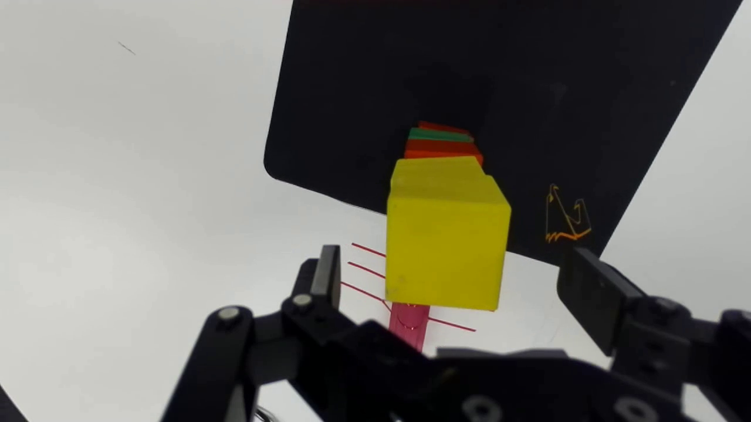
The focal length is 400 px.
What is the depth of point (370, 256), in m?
0.46
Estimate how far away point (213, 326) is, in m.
0.10
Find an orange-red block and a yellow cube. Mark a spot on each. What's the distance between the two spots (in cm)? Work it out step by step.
Orange-red block: at (423, 148), depth ~ 26.7 cm
Yellow cube: at (449, 208), depth ~ 16.2 cm
Difference in the image plane ~ 4.1 cm
Depth difference = 26.7 - 16.2 = 10.5 cm
Total distance = sqrt(difference in the image plane**2 + depth difference**2) = sqrt(4.1**2 + 10.5**2) = 11.3 cm
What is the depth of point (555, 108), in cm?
37.9
